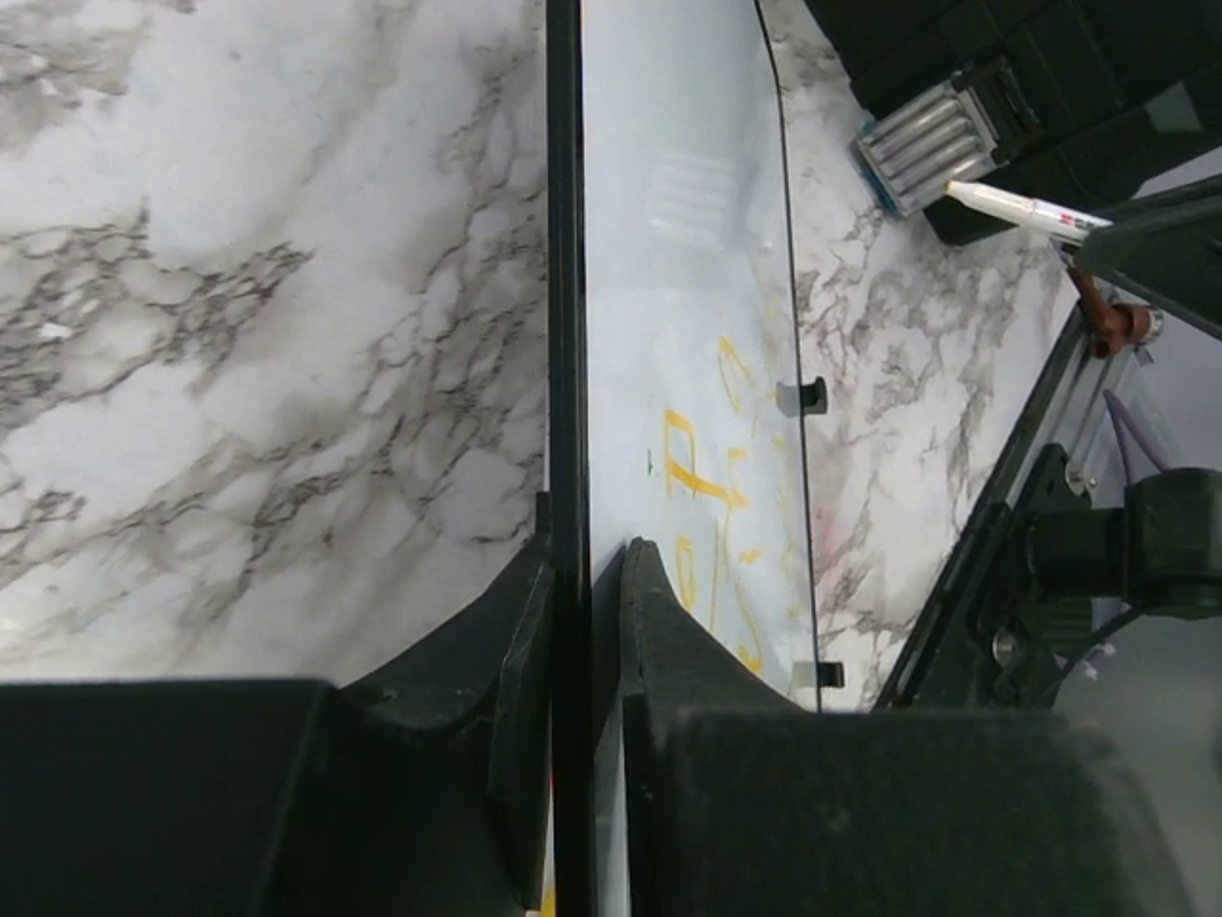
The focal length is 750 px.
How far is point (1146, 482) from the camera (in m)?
0.476
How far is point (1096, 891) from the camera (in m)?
0.030
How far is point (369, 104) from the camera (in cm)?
32.0
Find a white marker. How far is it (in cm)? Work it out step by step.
Position in the image: (1045, 218)
Edge pixels: (948, 190), (1089, 232)
Apparent span = sqrt((1089 - 948)^2 + (232 - 190)^2) = 147 px
True span: about 4.9 cm
Depth = focal length * true span / apparent span = 750 * 4.9 / 147 = 25.0 cm
